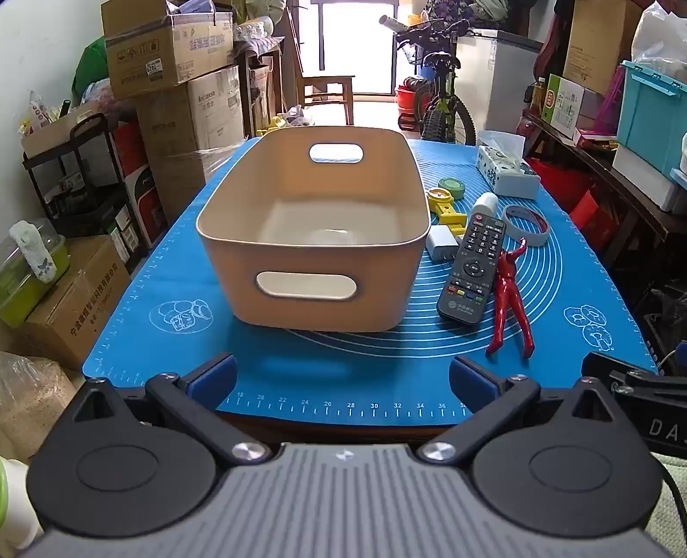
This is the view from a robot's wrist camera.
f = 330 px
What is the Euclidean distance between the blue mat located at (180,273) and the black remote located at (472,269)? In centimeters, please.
35.6
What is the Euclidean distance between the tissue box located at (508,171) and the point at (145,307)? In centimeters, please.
60.0
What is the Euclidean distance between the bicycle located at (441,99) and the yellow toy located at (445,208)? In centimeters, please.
84.1
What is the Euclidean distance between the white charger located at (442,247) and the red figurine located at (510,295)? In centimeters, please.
10.7
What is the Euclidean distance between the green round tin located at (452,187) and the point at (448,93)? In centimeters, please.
76.5
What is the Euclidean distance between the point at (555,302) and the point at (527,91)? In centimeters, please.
140.9
